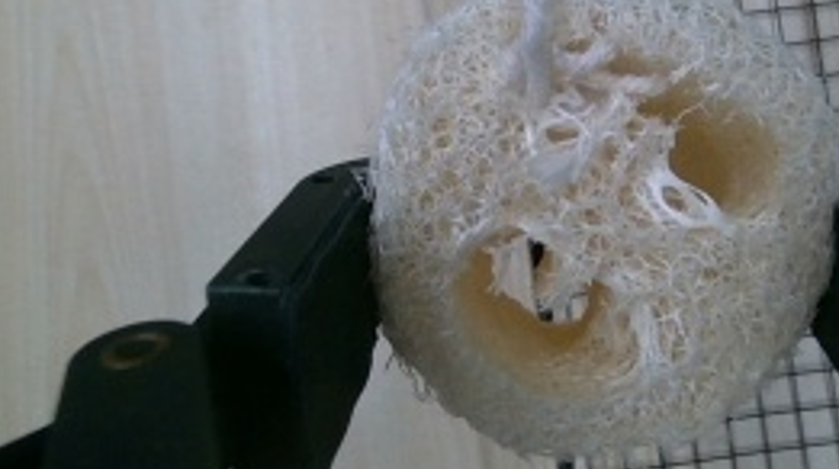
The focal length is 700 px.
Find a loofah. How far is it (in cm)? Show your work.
Pixel: (605, 165)
Edge pixels: (377, 203), (829, 234)
Size in pixels = sqrt((829 - 377)^2 + (234 - 203)^2) = 453 px
Physical size ≈ 5.0 cm
Depth = focal length * physical size / size in pixels = 700 * 5.0 / 453 = 7.7 cm
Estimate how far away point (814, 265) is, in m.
0.08
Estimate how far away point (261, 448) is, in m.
0.07
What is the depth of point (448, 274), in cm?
7.2
